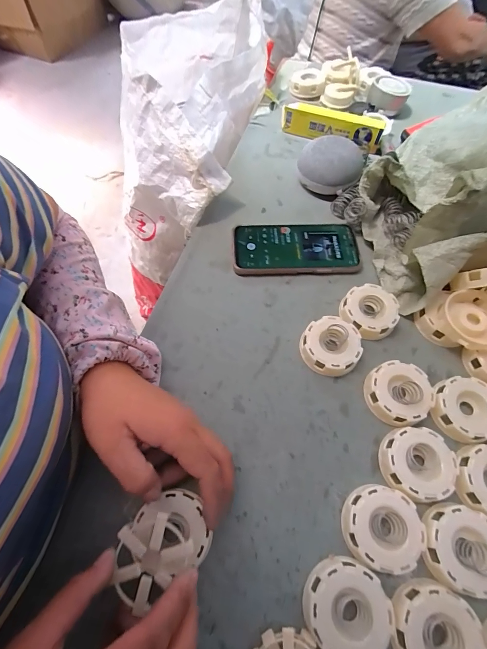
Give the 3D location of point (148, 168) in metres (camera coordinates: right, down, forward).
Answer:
(-0.135, -0.222, 0.463)

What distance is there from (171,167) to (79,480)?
1.304 feet

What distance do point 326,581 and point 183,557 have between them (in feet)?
0.38

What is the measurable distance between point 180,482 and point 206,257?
0.901 ft

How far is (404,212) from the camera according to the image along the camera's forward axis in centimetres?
43.8

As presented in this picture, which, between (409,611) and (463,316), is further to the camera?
(463,316)

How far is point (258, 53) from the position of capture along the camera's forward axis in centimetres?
55.0

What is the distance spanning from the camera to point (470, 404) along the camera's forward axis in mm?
324

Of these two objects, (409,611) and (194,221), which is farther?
(194,221)

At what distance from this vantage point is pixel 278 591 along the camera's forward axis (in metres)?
0.25

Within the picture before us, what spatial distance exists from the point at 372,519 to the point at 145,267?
61.7cm

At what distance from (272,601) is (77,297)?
0.32 m

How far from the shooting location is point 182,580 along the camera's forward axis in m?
0.21

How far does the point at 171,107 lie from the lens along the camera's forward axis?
41.6 centimetres

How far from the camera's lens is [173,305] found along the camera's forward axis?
0.39m

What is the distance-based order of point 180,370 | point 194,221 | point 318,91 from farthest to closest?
point 318,91 → point 194,221 → point 180,370

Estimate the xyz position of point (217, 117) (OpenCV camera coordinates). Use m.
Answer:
(-0.044, -0.354, 0.561)

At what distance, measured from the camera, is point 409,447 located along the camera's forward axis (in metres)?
0.30

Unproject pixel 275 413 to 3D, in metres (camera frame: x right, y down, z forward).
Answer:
(0.033, 0.094, 0.326)

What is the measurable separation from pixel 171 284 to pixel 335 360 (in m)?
0.22

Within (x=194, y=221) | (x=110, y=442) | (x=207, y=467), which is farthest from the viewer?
(x=194, y=221)

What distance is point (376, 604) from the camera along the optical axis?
0.23m

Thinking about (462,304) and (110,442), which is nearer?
(110,442)
